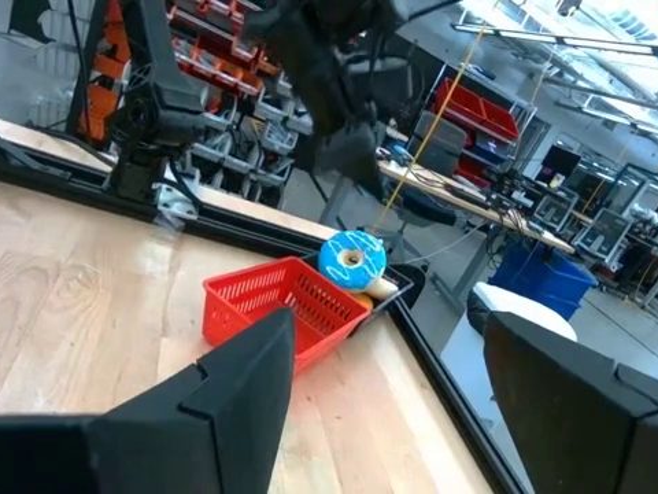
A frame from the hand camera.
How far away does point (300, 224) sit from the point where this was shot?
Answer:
about 78.6 cm
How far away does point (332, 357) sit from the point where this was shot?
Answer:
about 47.9 cm
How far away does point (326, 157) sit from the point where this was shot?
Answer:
about 41.2 cm
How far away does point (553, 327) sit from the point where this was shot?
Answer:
about 163.5 cm
